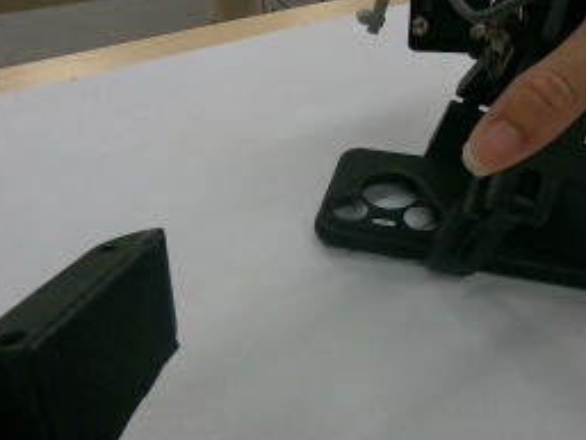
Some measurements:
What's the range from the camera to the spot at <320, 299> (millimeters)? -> 226 mm
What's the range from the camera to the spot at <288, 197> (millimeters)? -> 281 mm
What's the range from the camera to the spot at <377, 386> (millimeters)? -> 193 mm
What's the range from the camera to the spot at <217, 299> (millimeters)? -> 230 mm
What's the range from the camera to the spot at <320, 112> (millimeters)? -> 347 mm
